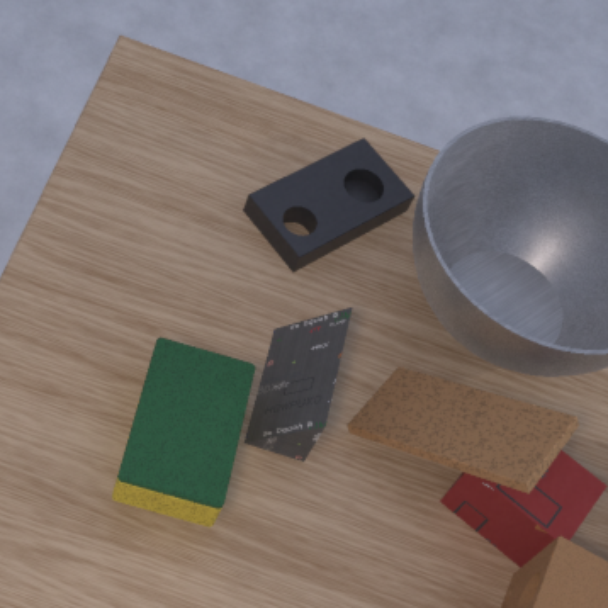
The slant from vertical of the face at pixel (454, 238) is 42°.
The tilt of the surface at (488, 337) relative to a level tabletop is 81°.
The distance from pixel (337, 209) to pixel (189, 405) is 7.5 inches.
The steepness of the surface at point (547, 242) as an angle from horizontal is 49°.
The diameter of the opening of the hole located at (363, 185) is 1.1 inches.
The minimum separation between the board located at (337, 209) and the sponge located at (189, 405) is 3.8 inches.
